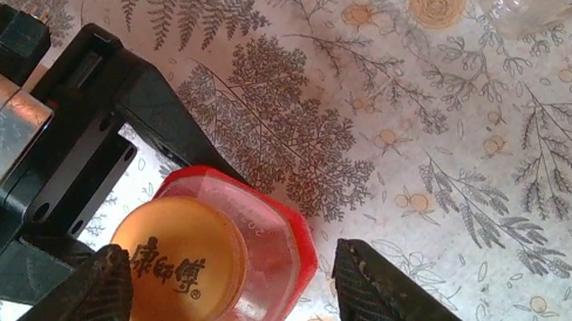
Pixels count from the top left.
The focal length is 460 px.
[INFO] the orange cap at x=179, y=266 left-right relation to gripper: left
